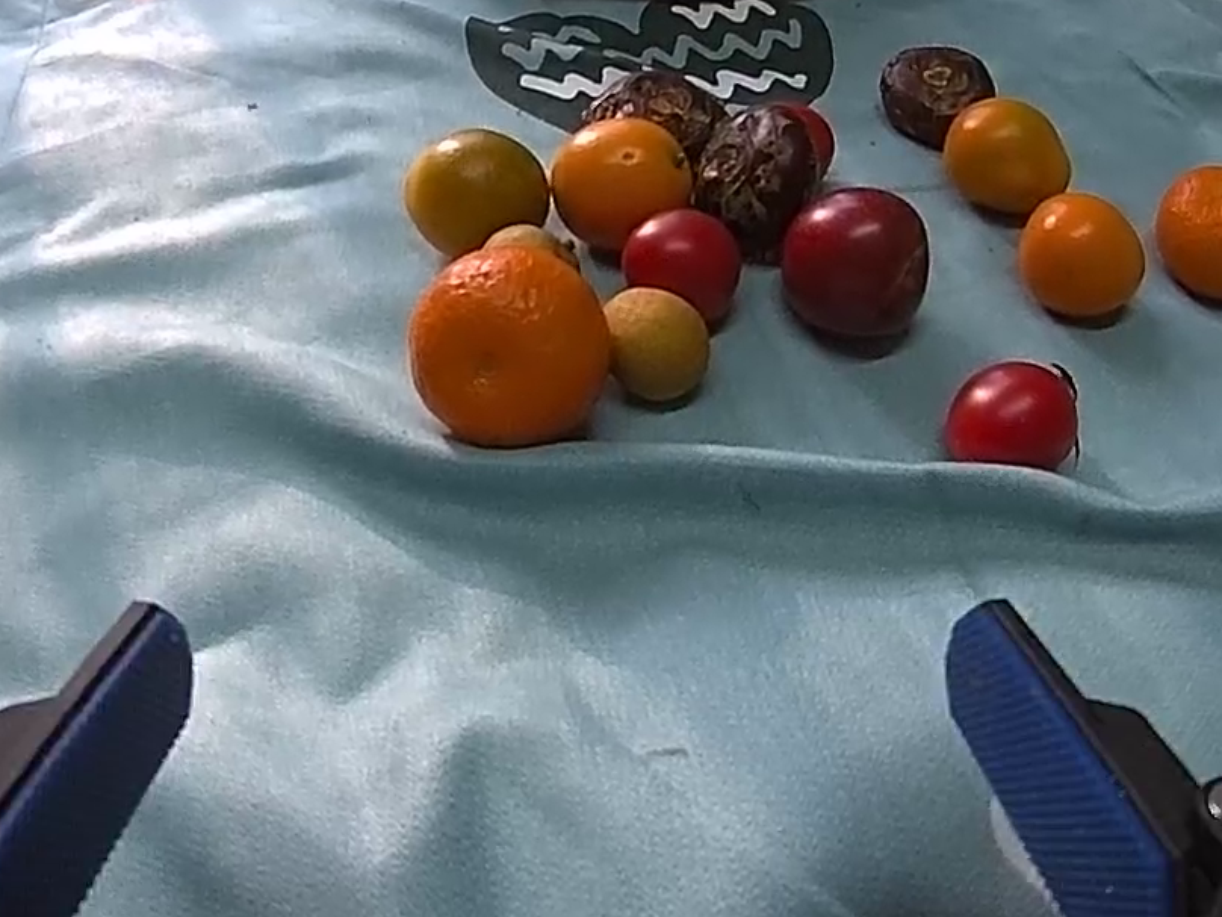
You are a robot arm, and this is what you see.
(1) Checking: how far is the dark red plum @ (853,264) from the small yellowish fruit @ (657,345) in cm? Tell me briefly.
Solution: Around 5.3 cm.
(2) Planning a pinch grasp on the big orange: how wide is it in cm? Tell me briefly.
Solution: It's about 4.5 cm across.
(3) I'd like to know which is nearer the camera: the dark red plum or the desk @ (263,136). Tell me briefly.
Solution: The nearer one is the dark red plum.
